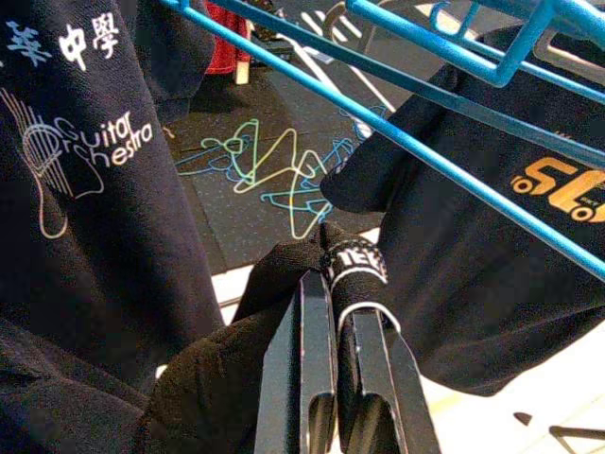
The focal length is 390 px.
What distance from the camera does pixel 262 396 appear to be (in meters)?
0.066

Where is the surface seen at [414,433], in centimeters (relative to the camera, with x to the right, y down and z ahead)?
(1.8, 3.5, 6.4)

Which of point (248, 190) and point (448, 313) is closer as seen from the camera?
point (448, 313)

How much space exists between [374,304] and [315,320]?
0.014 metres

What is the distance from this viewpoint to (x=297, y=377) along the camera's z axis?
2.67 inches

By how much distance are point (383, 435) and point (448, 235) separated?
0.472 m

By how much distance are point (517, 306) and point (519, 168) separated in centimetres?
20.1

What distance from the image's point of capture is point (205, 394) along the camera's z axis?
112 millimetres

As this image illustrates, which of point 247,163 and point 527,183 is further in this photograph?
point 247,163

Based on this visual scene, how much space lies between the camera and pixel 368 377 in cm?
6.8

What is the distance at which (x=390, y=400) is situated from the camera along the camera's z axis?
0.066 metres

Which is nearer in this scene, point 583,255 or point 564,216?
point 583,255

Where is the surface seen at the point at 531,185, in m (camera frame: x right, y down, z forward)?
(0.257, -0.046, 0.436)

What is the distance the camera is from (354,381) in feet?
0.227

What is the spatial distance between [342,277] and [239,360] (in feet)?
0.145

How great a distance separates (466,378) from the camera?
655 millimetres

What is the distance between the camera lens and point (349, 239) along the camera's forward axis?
0.108 metres
